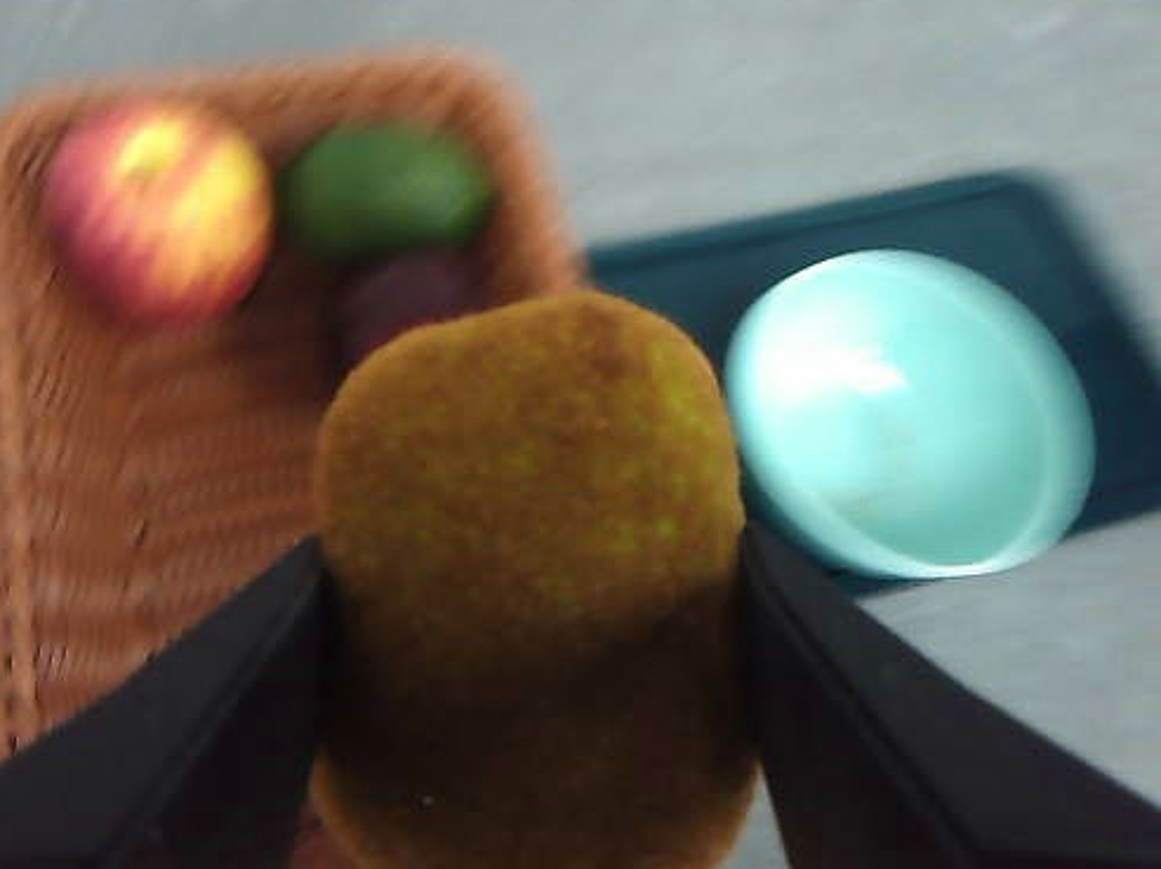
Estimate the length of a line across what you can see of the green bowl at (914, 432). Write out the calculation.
True size ≈ 12.2 cm
Edges: (878, 250), (943, 575)
Size in pixels = √((943 - 878)² + (575 - 250)²) = 331 px
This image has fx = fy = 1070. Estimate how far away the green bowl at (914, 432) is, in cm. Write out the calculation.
Depth = focal length · true size / size in pixels = 1070 · 12.2 / 331 = 39.4 cm
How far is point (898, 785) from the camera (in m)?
0.077
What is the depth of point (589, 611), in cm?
10.5
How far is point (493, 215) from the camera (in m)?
0.399
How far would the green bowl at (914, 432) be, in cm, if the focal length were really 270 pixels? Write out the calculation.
Depth = focal length · true size / size in pixels = 270 · 12.2 / 331 = 10.0 cm
